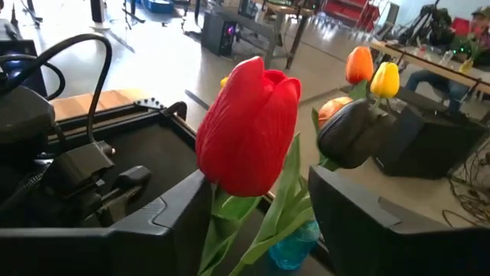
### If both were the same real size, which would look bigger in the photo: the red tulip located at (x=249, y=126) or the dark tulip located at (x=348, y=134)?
the red tulip

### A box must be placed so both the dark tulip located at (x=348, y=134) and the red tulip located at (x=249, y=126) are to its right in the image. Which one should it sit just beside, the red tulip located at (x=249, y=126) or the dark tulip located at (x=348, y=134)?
the red tulip

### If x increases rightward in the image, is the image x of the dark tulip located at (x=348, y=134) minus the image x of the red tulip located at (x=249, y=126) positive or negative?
positive

